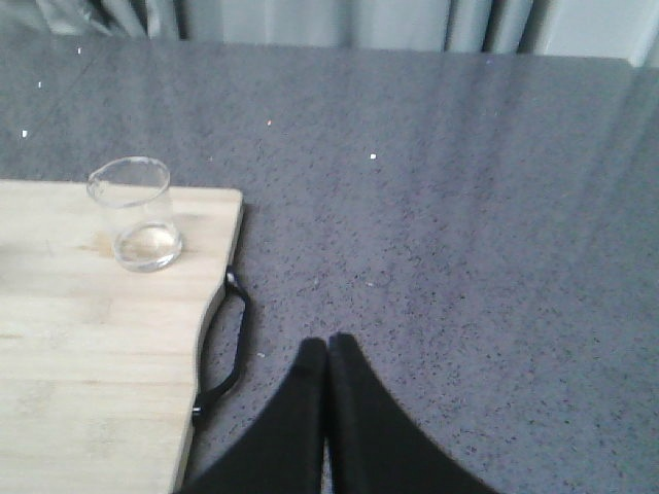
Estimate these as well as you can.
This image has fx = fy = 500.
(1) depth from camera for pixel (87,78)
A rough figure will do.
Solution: 23 in
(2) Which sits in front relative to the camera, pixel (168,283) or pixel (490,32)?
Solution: pixel (168,283)
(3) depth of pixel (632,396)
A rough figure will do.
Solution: 12 in
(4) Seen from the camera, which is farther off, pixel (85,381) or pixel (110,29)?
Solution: pixel (110,29)
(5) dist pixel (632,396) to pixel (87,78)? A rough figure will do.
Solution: 24 in
